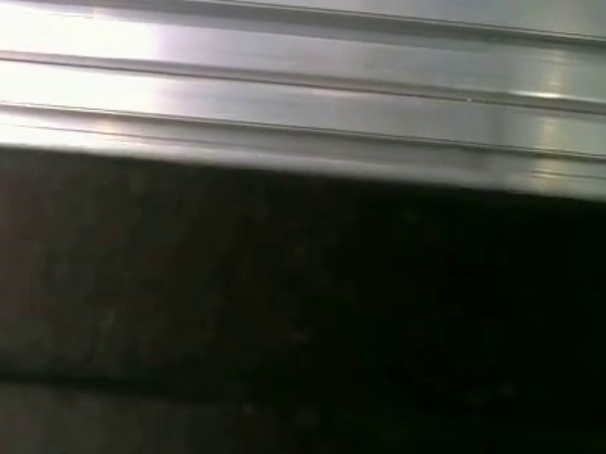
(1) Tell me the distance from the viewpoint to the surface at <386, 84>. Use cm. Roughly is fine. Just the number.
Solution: 20
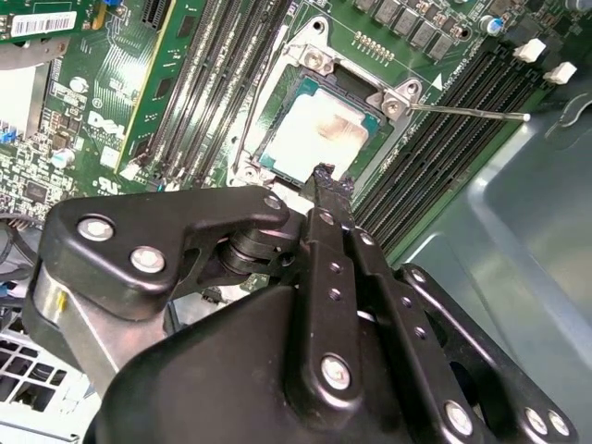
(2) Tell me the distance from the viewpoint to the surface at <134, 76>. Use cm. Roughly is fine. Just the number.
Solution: 18
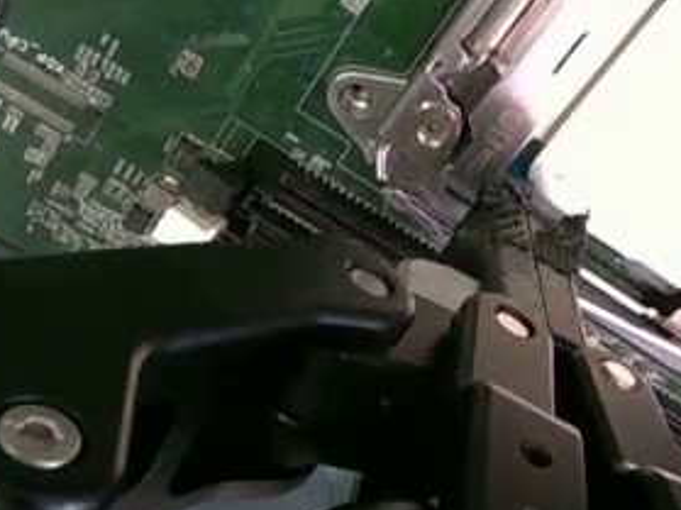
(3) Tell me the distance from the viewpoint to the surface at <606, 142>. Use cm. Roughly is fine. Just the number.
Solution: 15
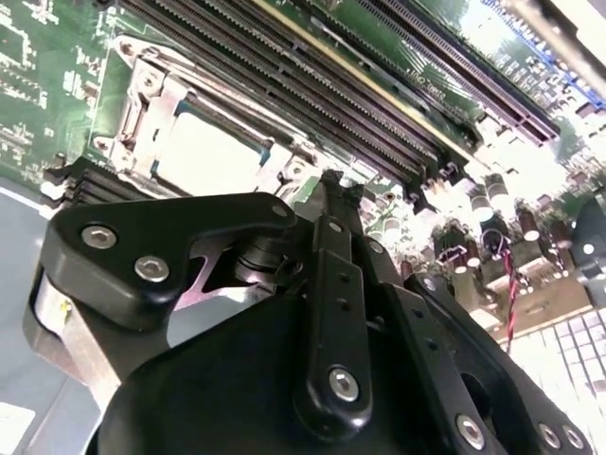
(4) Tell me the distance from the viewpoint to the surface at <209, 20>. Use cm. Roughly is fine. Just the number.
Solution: 13
